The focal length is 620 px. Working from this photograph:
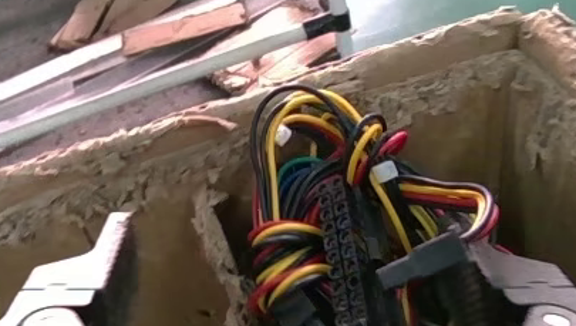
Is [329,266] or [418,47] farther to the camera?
[418,47]

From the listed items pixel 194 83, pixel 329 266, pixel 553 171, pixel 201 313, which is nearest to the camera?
pixel 329 266

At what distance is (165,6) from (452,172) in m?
1.202

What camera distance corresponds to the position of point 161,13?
4.288 feet

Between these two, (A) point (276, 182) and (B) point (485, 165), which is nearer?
(A) point (276, 182)

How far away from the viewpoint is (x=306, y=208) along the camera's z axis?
0.556ft

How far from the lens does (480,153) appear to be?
0.675 ft

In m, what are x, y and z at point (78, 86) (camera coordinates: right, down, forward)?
(-0.401, -0.146, 1.178)

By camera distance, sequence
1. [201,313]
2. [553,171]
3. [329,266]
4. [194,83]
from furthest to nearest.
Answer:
[194,83], [201,313], [553,171], [329,266]

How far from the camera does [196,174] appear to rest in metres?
0.190

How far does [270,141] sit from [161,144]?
0.111 feet

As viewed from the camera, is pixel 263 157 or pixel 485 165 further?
pixel 485 165

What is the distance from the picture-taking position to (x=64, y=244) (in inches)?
7.64

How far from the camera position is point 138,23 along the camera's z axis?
129.7cm

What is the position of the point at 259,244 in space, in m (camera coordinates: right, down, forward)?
(-0.008, 0.022, 0.164)

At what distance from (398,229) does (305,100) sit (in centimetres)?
4.7

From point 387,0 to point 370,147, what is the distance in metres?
1.831

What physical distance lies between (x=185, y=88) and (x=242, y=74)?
0.107m

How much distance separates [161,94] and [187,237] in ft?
3.068

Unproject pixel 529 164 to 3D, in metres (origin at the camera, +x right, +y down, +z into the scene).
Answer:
(0.073, 0.001, 0.193)

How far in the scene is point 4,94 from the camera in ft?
3.965

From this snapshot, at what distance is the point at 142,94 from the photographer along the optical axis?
1.074 meters

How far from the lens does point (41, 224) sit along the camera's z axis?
0.617ft
